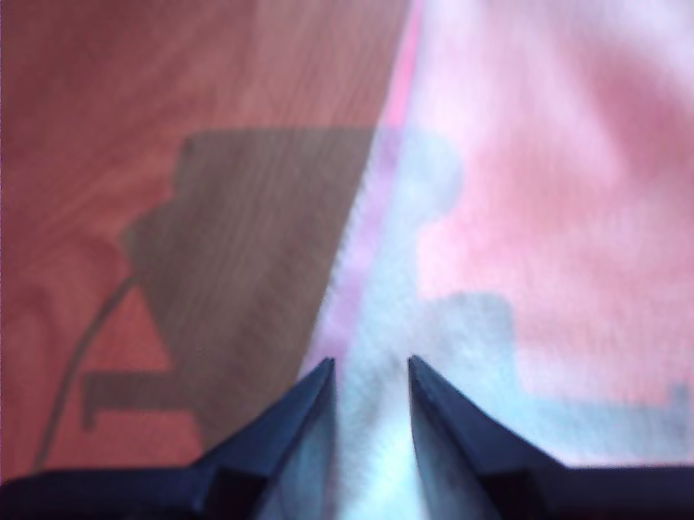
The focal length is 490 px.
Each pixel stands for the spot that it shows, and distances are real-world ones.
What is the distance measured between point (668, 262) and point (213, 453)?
13.9 centimetres

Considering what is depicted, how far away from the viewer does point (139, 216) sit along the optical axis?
17.5 cm

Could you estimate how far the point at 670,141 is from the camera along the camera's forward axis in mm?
149

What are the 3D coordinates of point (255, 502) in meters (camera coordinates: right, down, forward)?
(-0.014, 0.033, 0.070)

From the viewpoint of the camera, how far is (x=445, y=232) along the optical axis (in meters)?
0.156

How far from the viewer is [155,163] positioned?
0.580 ft

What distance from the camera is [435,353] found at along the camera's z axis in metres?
0.152

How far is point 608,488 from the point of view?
0.176 ft

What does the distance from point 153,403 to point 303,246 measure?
0.243ft

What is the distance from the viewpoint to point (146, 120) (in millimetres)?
179

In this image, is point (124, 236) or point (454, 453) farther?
point (124, 236)

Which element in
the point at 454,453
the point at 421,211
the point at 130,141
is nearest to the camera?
the point at 454,453

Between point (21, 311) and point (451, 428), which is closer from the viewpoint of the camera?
point (451, 428)

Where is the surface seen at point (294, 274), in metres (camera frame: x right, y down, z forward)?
(-0.021, 0.003, 0.168)

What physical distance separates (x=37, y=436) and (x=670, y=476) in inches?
7.47

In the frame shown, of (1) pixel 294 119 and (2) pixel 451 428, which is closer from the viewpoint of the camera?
(2) pixel 451 428

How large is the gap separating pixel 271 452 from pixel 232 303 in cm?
9.1

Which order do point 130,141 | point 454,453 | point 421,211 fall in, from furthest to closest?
point 130,141 → point 421,211 → point 454,453

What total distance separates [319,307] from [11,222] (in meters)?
0.118

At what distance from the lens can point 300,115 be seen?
0.173m

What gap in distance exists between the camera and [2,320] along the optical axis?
0.177 m

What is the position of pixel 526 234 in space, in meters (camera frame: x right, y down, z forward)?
(0.053, -0.010, 0.151)

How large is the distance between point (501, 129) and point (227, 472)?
133 mm
